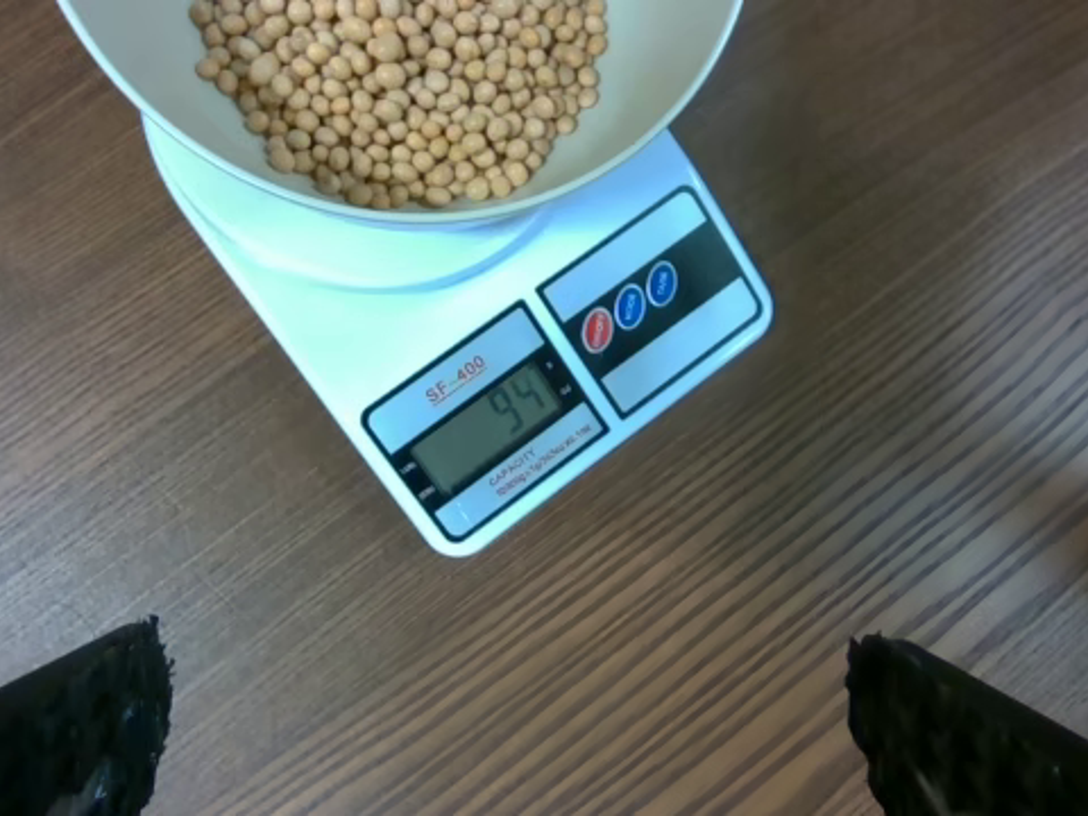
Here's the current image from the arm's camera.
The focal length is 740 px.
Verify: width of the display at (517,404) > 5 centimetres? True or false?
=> false
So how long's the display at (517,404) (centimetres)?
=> 5.2
